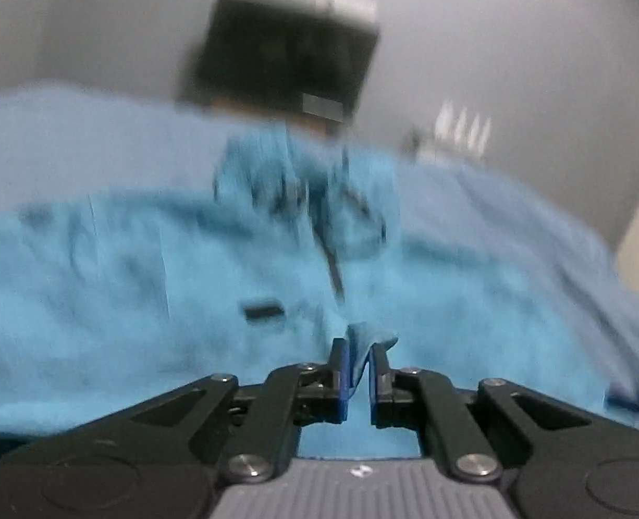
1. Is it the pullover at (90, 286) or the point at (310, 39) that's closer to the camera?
The pullover at (90, 286), by the look of it.
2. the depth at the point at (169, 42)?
Roughly 1.74 m.
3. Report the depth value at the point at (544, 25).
About 1.65 m from the camera.
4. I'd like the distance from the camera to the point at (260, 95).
About 1.75 m from the camera.
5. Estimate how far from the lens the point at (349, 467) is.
It's roughly 0.06 m from the lens.
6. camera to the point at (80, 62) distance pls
1.74 m or so.
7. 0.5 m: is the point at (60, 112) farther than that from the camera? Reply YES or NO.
YES
